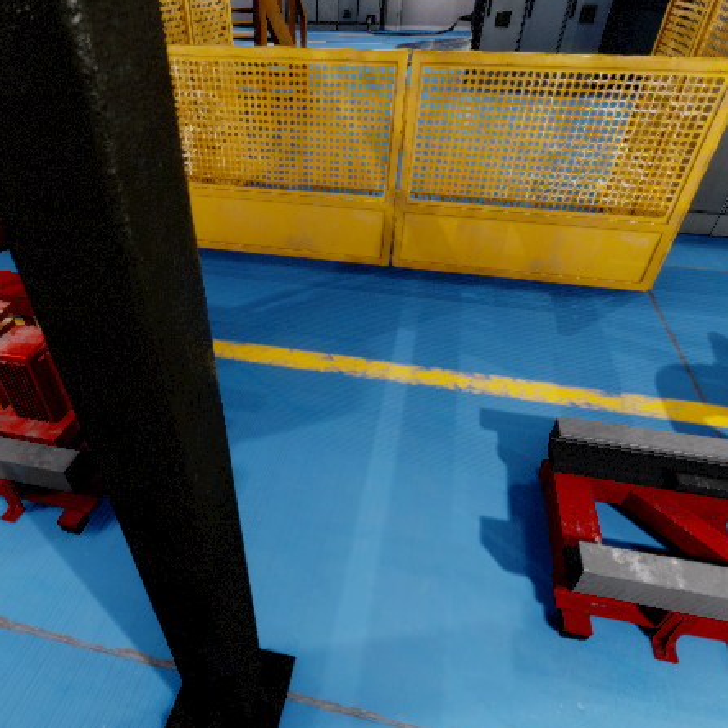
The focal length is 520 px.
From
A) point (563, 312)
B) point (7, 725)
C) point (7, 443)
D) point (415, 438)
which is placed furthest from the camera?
point (563, 312)

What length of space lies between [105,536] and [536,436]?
225 cm

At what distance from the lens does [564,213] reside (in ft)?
13.6

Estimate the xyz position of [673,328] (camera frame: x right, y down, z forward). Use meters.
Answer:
(2.13, -0.22, 3.93)

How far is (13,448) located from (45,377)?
34 centimetres

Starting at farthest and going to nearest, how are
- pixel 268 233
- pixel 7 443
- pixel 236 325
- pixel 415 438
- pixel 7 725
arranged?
1. pixel 268 233
2. pixel 236 325
3. pixel 415 438
4. pixel 7 443
5. pixel 7 725

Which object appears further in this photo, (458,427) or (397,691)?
(458,427)

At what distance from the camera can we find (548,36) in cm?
1033

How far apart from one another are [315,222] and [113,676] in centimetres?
359

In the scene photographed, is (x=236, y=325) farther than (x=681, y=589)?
Yes

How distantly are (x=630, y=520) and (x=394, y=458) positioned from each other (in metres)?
1.12

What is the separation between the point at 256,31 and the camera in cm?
760

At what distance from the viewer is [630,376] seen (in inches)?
135

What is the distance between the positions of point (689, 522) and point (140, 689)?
90.2 inches

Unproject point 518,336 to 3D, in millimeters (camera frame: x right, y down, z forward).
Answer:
(1042, -164, 3744)

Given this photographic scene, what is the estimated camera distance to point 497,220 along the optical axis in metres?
4.24

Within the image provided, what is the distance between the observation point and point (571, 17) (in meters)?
10.1

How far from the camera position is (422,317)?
3.90 meters

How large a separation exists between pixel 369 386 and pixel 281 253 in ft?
6.38

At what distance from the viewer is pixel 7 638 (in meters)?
1.80

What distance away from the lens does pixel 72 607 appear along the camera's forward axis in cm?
192

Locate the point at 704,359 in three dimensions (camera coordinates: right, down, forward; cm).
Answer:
(217, 0, 363)

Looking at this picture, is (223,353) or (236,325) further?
(236,325)
